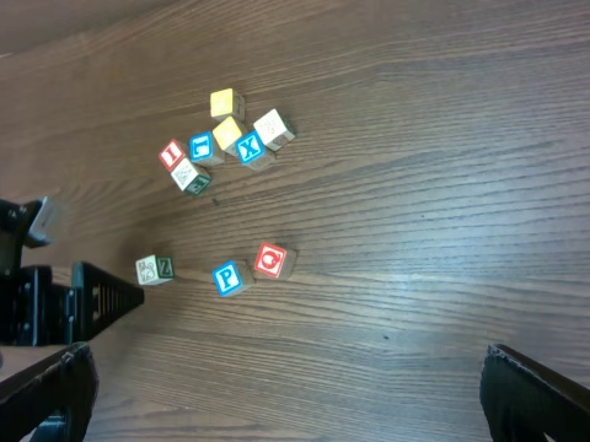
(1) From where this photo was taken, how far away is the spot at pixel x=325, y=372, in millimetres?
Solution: around 404 mm
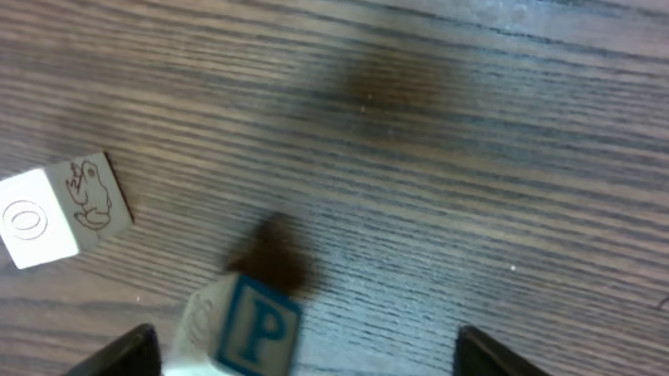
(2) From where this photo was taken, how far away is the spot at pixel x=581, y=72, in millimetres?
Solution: around 114 mm
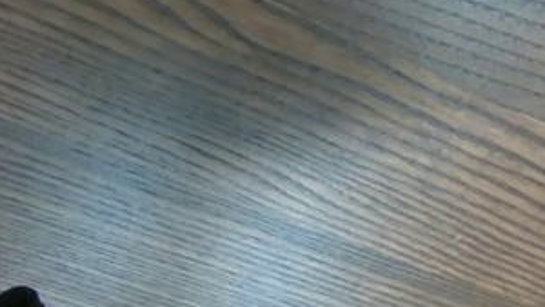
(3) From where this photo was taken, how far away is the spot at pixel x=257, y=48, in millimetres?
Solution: around 190 mm
